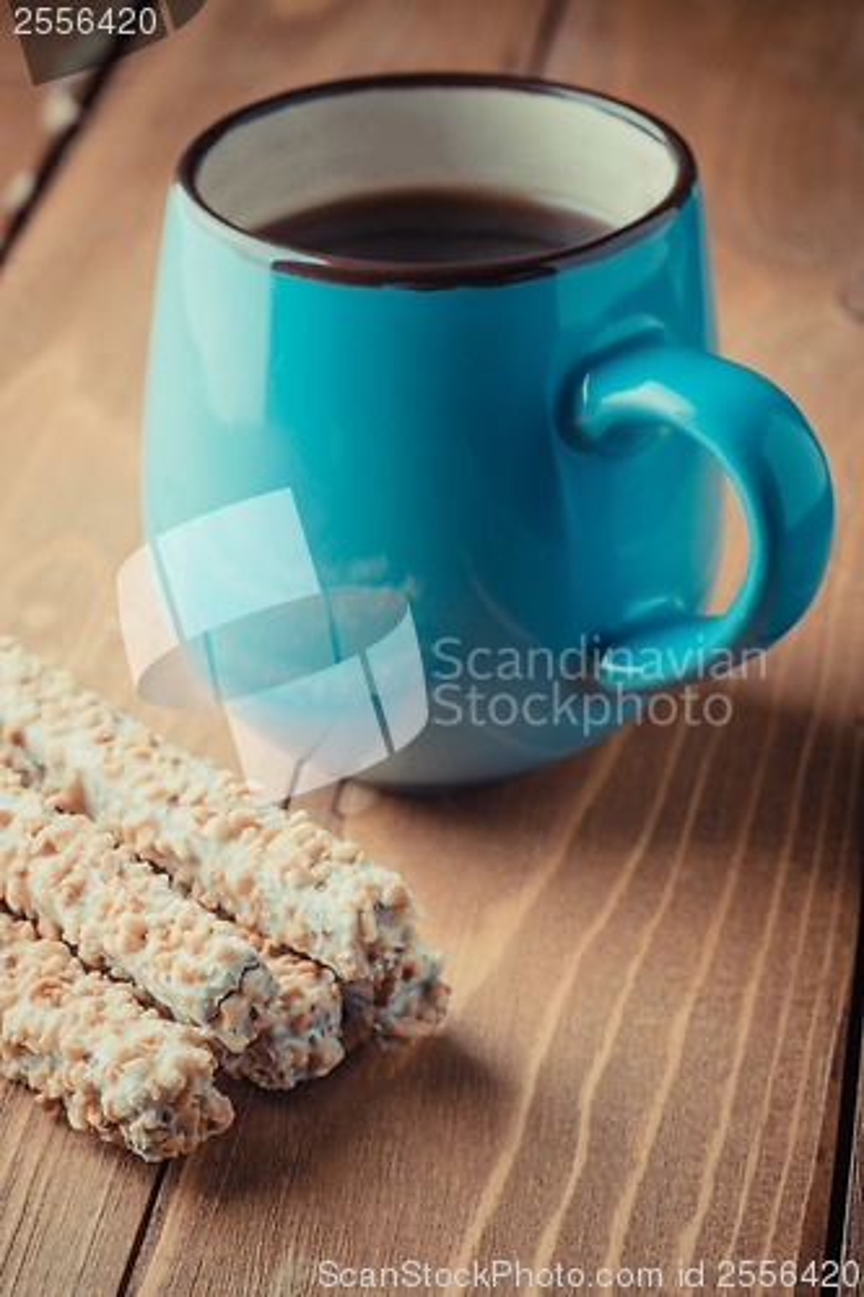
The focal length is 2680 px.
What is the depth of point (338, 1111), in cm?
41.2
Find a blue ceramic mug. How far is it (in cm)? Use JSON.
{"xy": [463, 429], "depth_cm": 42.4}
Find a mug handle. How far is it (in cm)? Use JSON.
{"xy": [756, 478], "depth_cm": 40.7}
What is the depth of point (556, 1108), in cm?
41.2
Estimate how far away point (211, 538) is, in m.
0.44
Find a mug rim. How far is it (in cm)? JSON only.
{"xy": [444, 271], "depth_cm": 41.4}
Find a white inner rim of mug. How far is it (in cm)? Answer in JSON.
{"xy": [439, 154], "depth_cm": 48.9}
